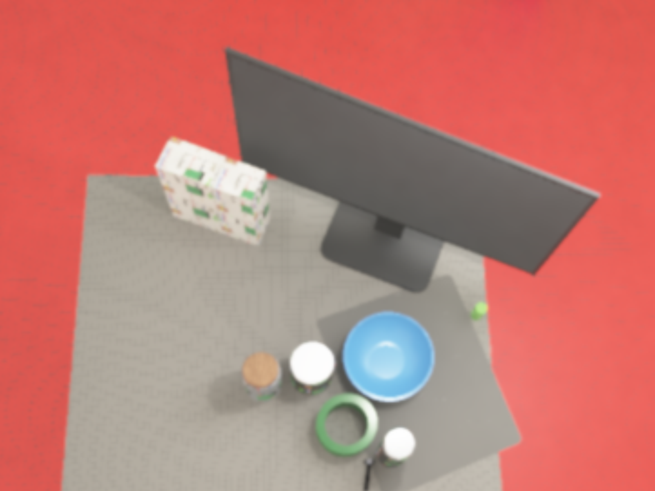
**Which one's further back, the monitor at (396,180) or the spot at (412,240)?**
spot at (412,240)

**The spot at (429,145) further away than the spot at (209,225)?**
No

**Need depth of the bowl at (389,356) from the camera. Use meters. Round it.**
1.5

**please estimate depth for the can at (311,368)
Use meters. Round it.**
1.4

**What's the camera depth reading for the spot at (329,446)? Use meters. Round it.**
1.4

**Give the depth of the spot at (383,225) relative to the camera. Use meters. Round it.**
1.6

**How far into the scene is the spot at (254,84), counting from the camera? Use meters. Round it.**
1.2

